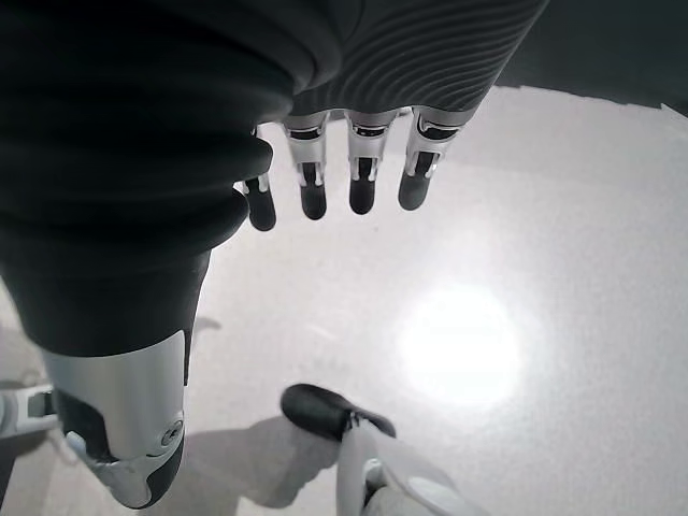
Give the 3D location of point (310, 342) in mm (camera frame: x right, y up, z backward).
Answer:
(-50, -137, -553)

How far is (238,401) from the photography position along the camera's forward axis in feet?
1.768

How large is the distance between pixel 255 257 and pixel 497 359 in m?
0.434

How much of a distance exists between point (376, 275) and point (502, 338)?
224 millimetres

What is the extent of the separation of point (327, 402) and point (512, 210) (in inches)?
17.55

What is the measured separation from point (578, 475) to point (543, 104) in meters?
0.617

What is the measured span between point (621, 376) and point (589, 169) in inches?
13.64

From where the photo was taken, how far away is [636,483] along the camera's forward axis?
0.486 metres

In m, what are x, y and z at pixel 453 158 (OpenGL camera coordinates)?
(0.203, 0.183, -0.602)

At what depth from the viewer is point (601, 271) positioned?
1.808 ft

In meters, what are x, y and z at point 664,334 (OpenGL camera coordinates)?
(0.513, -0.118, -0.526)

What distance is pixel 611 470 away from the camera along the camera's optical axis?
49.2cm

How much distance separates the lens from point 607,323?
21.03 inches

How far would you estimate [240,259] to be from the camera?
0.585 m

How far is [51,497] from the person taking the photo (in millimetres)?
504

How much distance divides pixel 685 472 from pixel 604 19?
2.625 feet

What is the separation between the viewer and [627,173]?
0.581 meters

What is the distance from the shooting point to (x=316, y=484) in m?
0.511
